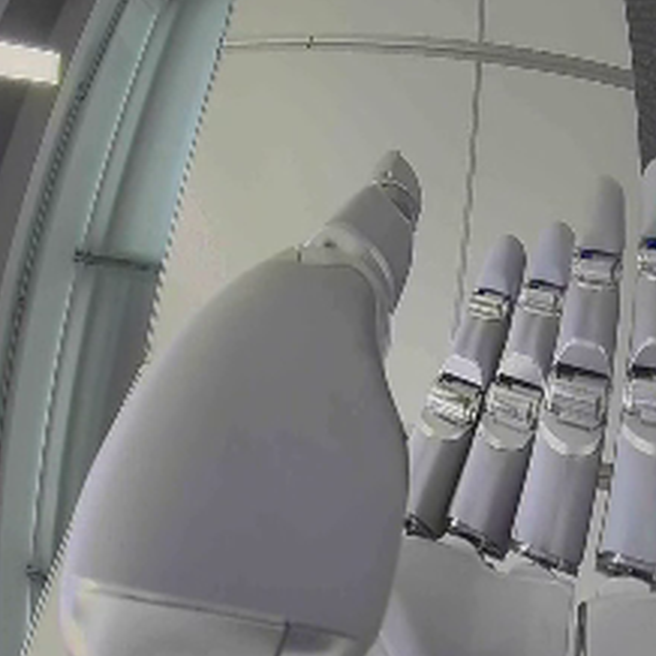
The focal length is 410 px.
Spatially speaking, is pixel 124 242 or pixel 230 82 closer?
pixel 230 82

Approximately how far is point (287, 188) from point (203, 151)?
34.3 centimetres

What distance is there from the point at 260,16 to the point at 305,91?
0.338m

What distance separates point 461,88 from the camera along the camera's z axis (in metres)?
0.977

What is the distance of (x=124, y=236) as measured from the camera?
5.795 ft

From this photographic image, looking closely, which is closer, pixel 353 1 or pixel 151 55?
pixel 353 1

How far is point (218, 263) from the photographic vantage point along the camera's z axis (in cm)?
119.5

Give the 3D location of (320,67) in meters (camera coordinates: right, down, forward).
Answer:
(-0.030, -0.621, 1.125)

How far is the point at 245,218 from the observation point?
46.17 inches

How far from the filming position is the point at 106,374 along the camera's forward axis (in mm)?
1756

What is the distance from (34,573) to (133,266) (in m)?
1.380

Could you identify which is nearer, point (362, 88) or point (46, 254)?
point (362, 88)

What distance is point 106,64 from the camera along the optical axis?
5.564 feet

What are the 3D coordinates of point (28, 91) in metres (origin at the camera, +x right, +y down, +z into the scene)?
(-1.508, -0.910, 1.610)

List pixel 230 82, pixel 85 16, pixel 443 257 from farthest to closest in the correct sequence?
pixel 85 16, pixel 230 82, pixel 443 257

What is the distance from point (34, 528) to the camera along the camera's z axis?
169.2 centimetres

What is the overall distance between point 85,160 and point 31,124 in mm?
302

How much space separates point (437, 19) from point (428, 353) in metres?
0.760

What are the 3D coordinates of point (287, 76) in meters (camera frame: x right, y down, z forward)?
(-0.133, -0.617, 1.164)

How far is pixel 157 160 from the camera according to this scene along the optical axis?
1.722 metres

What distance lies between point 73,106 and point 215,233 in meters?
1.129

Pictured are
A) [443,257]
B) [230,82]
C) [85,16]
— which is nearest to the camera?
[443,257]

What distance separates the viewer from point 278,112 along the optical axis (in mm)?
1163
